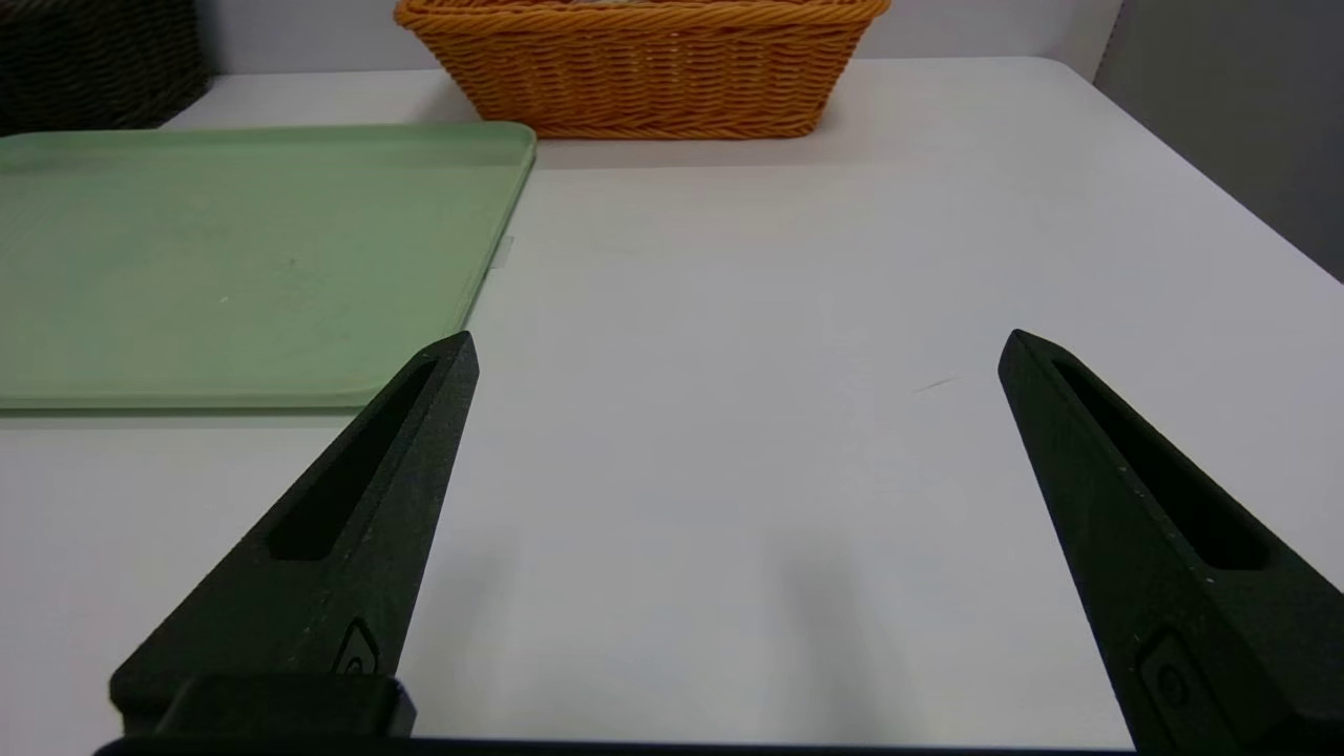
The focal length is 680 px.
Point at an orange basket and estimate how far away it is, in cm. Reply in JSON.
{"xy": [609, 69], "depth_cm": 41.6}
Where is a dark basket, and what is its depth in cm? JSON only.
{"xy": [100, 56], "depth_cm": 45.7}
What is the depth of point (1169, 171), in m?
0.409
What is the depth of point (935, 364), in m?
0.283
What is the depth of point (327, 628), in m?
0.067
